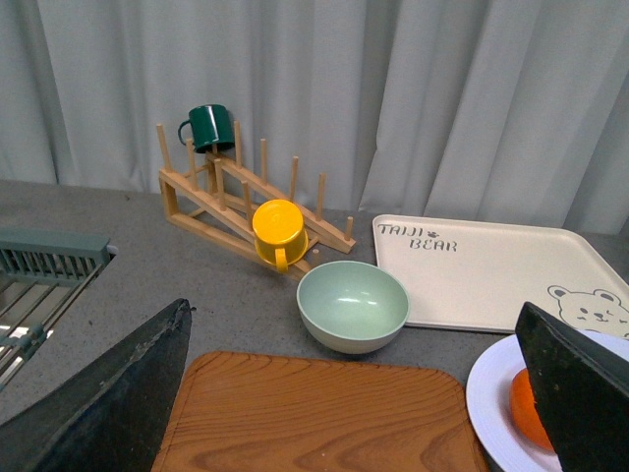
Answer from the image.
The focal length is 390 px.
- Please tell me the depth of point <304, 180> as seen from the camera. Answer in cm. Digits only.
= 73.7
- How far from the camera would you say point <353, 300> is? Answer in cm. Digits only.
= 53.0
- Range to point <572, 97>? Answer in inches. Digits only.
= 24.4
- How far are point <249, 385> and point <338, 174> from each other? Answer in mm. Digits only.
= 429
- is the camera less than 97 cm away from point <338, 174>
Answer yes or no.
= yes
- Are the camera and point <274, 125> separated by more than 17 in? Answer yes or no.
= yes
